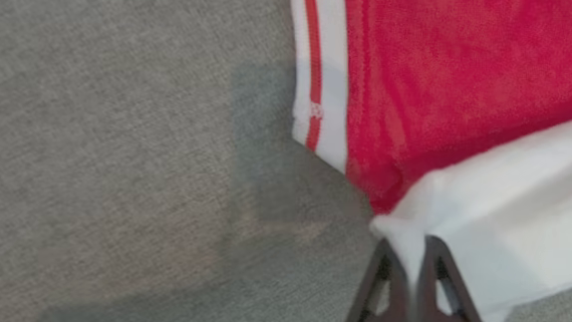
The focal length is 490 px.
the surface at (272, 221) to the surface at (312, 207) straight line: 1.4 cm
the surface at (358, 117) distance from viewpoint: 16.6 cm
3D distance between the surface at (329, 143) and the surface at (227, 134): 3.2 cm
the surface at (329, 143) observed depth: 16.7 cm
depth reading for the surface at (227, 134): 17.0 cm
